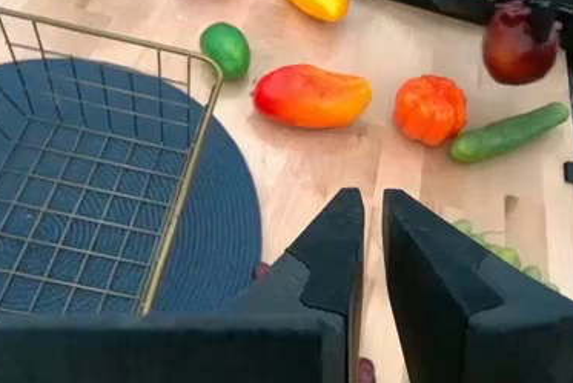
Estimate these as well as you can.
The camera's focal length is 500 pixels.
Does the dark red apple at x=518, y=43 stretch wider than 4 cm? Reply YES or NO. YES
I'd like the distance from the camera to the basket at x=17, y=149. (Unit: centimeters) It's roughly 45.9 cm from the lens.
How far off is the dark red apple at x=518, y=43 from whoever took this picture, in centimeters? It's 49.8 cm away.
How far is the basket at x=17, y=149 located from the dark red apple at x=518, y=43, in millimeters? Roughly 493 mm in a straight line.
